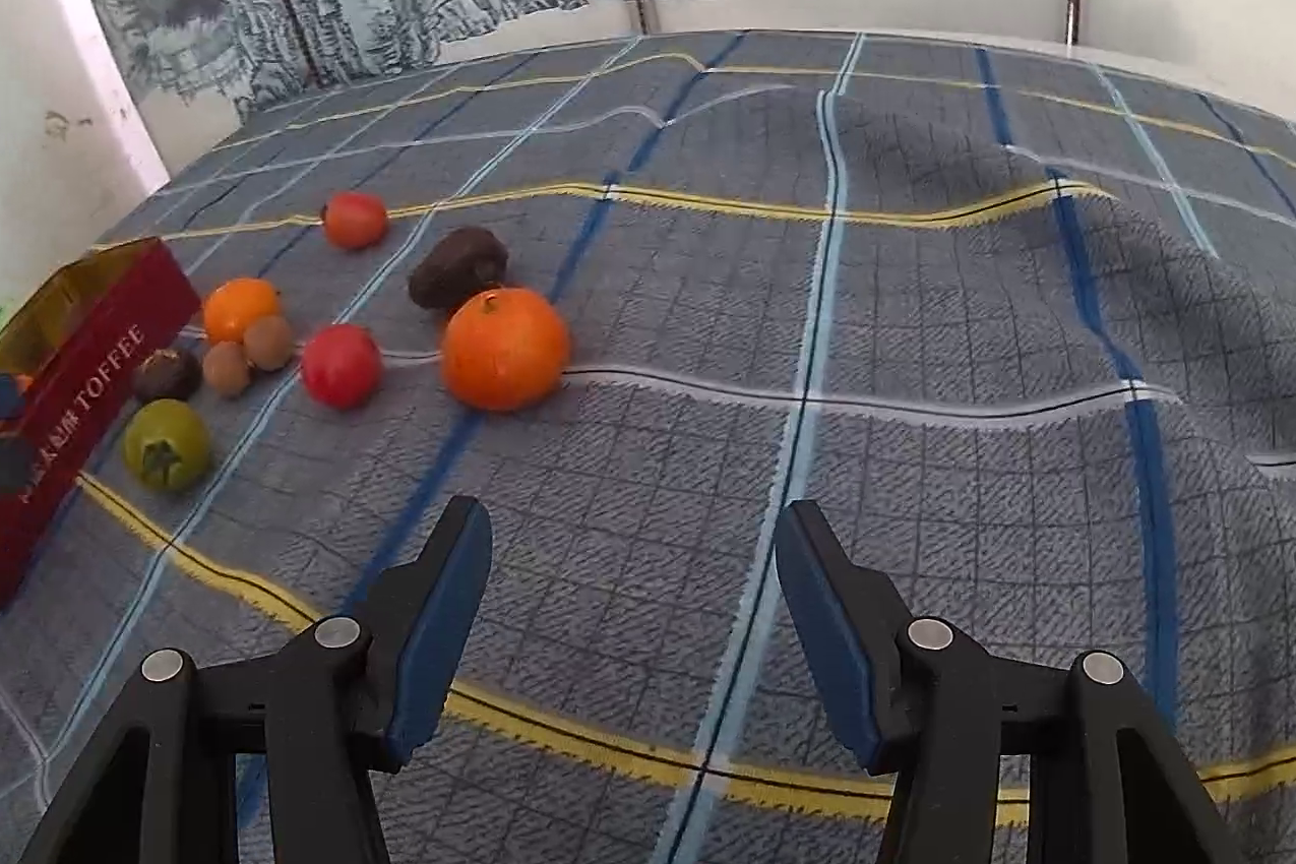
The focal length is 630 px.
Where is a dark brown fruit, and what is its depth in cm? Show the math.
Position in the image: (466, 265)
Endpoints: (410, 295), (502, 243)
Size in pixels = sqrt((502 - 410)**2 + (295 - 243)**2) = 106 px
True size ~ 4.2 cm
Depth = focal length * true size / size in pixels = 630 * 4.2 / 106 = 25.0 cm
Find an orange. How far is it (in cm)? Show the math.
Position in the image: (505, 348)
Endpoints: (441, 349), (569, 349)
Size in pixels = 569 - 441 = 128 px
True size ~ 4.1 cm
Depth = focal length * true size / size in pixels = 630 * 4.1 / 128 = 20.2 cm
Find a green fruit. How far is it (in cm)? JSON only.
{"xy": [167, 439], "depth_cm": 18.4}
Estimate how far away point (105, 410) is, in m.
0.243
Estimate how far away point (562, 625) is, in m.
0.142
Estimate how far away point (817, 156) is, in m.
0.288
